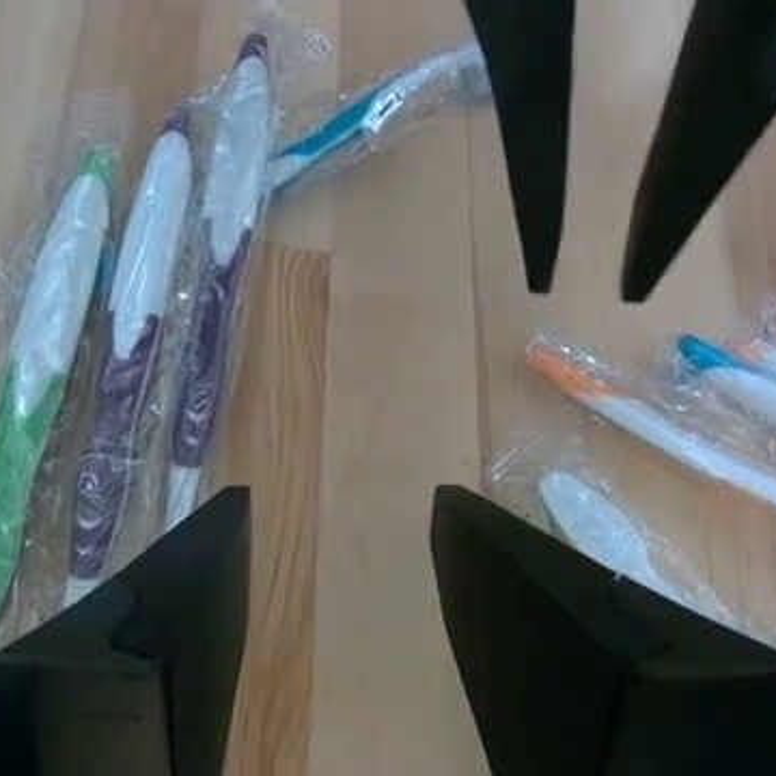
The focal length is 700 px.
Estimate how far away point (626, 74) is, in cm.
24.8
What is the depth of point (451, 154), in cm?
21.9
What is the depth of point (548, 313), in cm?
20.7
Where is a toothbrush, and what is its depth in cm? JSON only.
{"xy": [52, 315], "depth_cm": 15.8}
